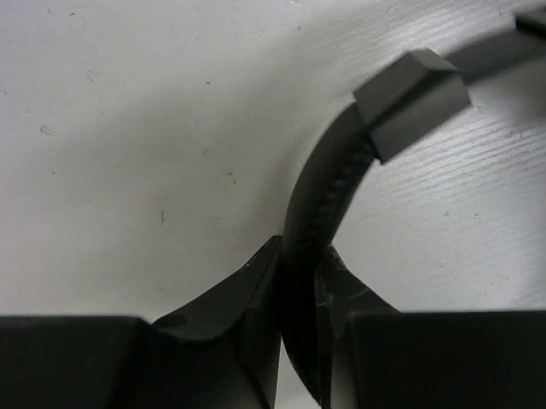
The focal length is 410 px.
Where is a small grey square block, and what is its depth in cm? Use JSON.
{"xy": [412, 101], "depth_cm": 9.4}
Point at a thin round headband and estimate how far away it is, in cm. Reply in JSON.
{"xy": [317, 190], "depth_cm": 10.9}
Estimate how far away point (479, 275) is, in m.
0.165
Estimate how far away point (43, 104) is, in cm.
12.5
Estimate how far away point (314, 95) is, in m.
0.131
